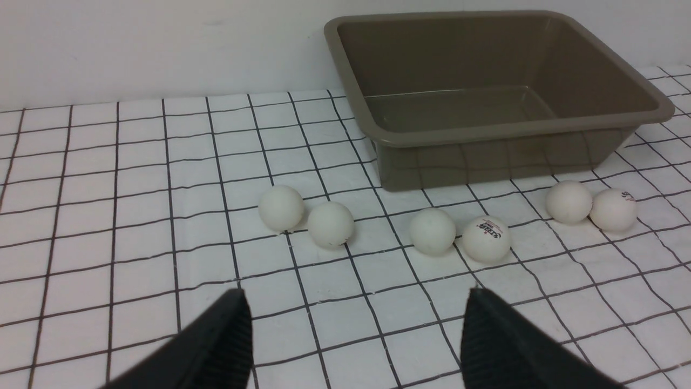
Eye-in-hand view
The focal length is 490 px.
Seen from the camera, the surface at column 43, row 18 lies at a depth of 48 cm.
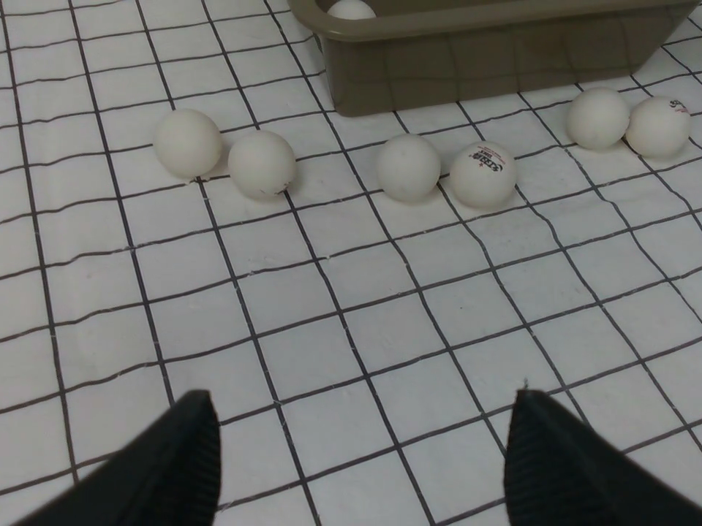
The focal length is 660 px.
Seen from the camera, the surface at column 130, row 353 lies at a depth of 34 cm.
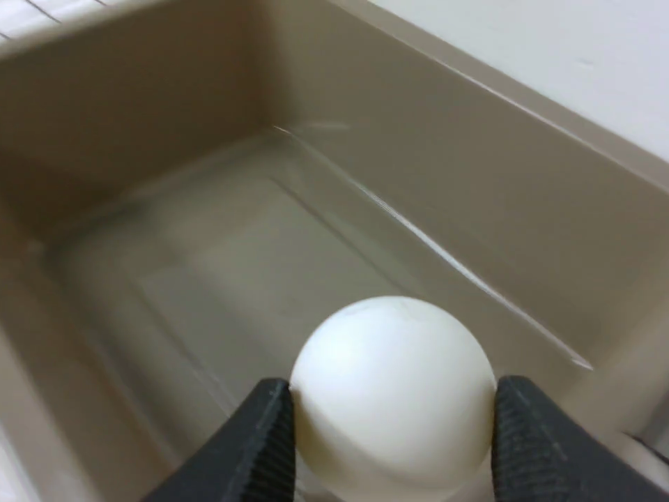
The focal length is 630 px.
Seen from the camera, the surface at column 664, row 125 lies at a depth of 22 cm.
